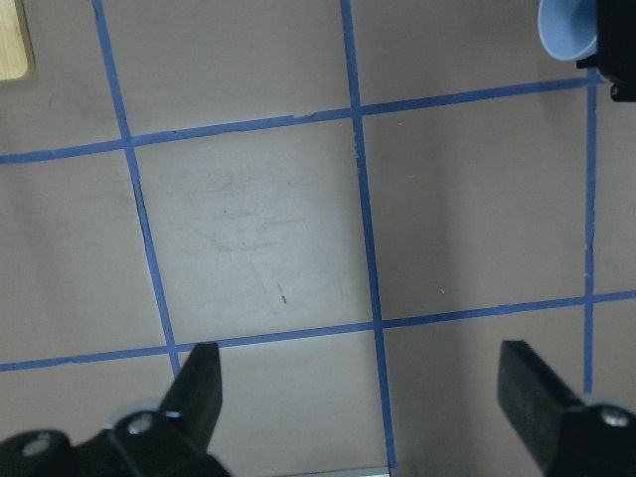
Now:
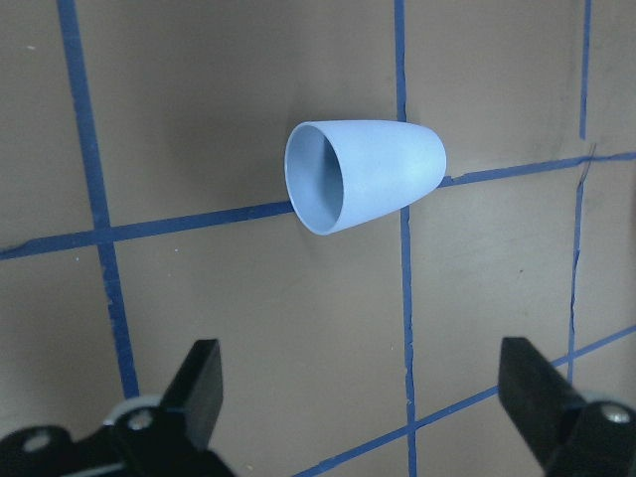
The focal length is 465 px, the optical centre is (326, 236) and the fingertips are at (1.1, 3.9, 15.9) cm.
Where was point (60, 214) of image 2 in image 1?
[331, 96]
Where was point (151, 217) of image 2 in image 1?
[388, 99]
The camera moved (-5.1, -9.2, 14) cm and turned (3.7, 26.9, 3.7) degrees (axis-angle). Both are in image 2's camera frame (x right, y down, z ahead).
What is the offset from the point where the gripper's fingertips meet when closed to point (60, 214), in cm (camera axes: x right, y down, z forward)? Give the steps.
Match in image 1: (331, 96)
Lens distortion: small
Corrected for the turn = (331, 96) rotated by (-3.7, -26.9, -3.7) degrees = (89, 122)
Parallax in y = 122 - 214 = -92 px
Pixels from centre = 122 - 236 = -114 px
Depth = (focal length * move down - pixels from centre * move ahead) / parallax = (465 * (-9.2) - (-114) * 14) / (-92) = (-4278 - (-1596)) / (-92) = -2682 / (-92) = 29.2 cm
Right of the camera = (x - centre x) * depth / focal length = (60 - 326) * 29.2 / 465 = -16.7 cm
Down from the camera = (y - centre y) * depth / focal length = (214 - 236) * 29.2 / 465 = -1.4 cm
From the fingertips = (right, down, depth) - fingertips = (-16.7, -1.4, 29.2) - (1.1, 3.9, 15.9) = (-17.8, -5.3, 13.3) cm
Is that point where the fingertips would close? no
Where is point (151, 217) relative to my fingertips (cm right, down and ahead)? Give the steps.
Match in image 1: (388, 99)
Lens distortion: small
Corrected for the turn = (388, 99) rotated by (-3.7, -26.9, -3.7) degrees = (155, 129)
Parallax in y = 129 - 217 = -88 px
Pixels from centre = 129 - 236 = -107 px
Depth = (focal length * move down - pixels from centre * move ahead) / parallax = (465 * (-9.2) - (-107) * 14) / (-88) = (-4278 - (-1498)) / (-88) = -2780 / (-88) = 31.6 cm
Right of the camera = (x - centre x) * depth / focal length = (151 - 326) * 31.6 / 465 = -11.9 cm
Down from the camera = (y - centre y) * depth / focal length = (217 - 236) * 31.6 / 465 = -1.3 cm
From the fingertips = (right, down, depth) - fingertips = (-11.9, -1.3, 31.6) - (1.1, 3.9, 15.9) = (-13.0, -5.2, 15.7) cm
Is that point where the fingertips would close? no
